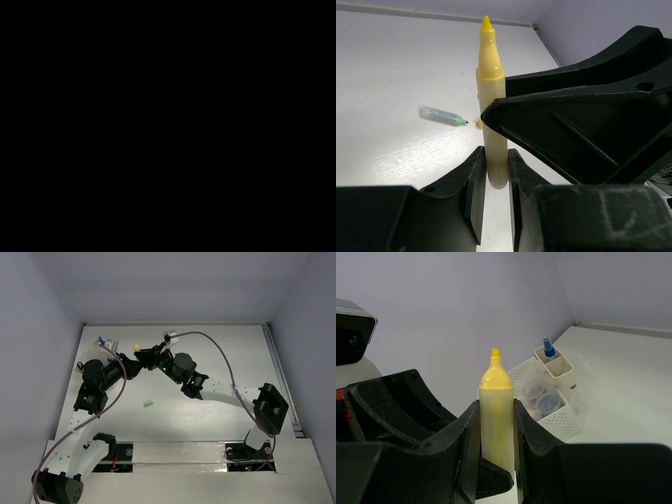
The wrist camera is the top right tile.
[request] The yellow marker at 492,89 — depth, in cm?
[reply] About 10.2 cm.
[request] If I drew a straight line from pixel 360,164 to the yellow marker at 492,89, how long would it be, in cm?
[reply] The distance is about 33.9 cm.
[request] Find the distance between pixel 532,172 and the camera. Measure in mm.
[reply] 94 mm, roughly.
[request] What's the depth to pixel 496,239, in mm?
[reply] It's 393 mm away.
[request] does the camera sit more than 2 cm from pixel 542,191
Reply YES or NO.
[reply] YES
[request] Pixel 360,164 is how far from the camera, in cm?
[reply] Pixel 360,164 sits about 33.6 cm away.
